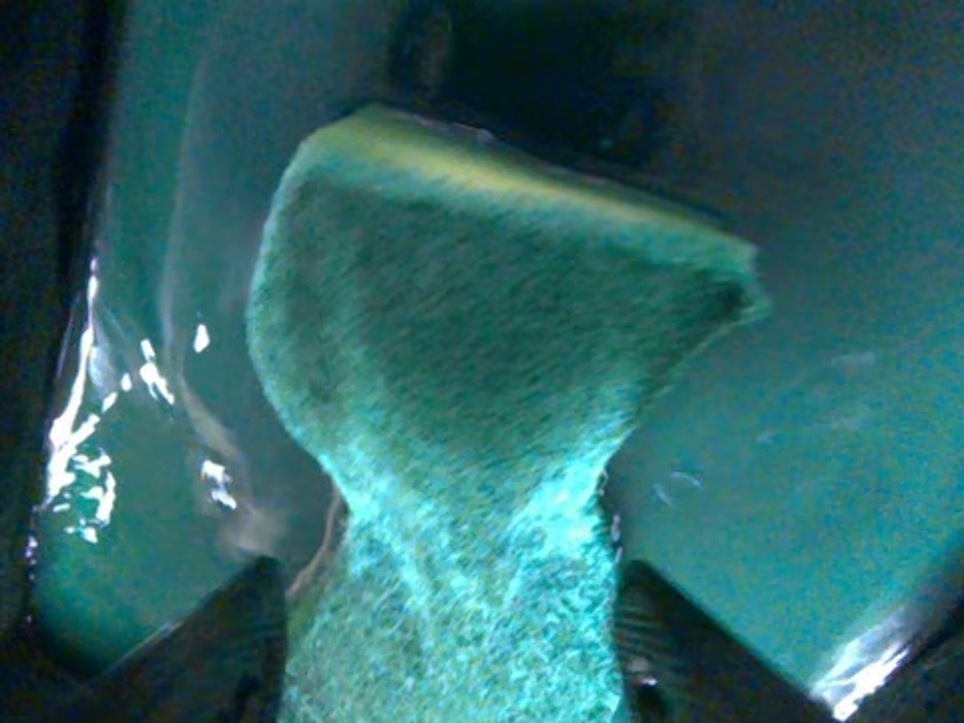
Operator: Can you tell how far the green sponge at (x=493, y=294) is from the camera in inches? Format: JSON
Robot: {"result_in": 3.2}
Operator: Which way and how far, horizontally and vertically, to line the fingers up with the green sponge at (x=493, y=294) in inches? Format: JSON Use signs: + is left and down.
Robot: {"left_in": -0.2, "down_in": -1.7}
